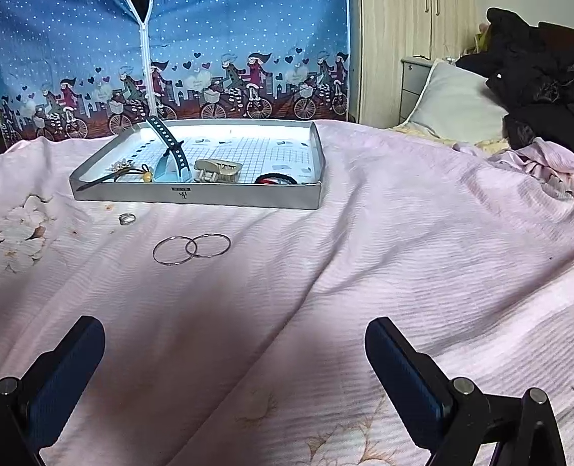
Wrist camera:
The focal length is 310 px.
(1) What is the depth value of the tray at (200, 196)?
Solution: 14.0 inches
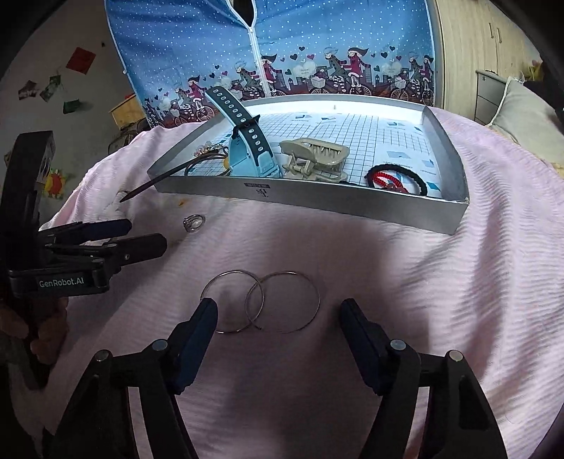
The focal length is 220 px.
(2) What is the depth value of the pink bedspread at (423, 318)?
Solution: 3.8 inches
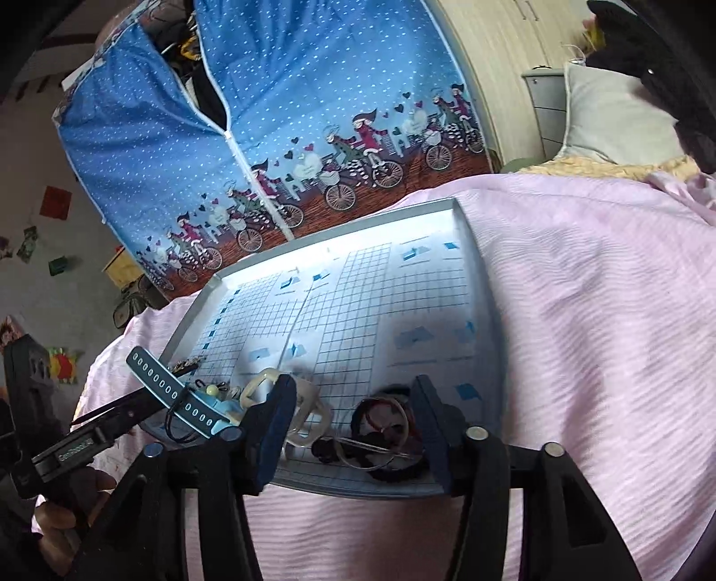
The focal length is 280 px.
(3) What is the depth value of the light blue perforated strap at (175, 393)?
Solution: 5.6 inches
